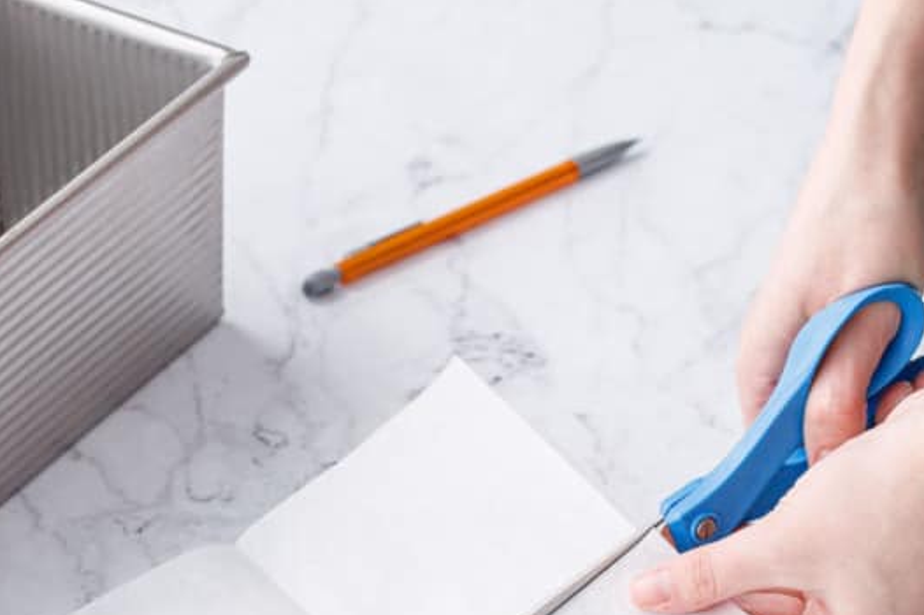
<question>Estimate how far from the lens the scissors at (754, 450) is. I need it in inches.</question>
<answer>38.0 inches</answer>
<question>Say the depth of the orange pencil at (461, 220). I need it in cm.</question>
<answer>110.3 centimetres</answer>
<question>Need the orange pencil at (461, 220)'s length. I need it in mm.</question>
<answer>131 millimetres</answer>
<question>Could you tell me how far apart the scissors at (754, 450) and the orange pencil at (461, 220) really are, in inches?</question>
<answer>7.5 inches</answer>
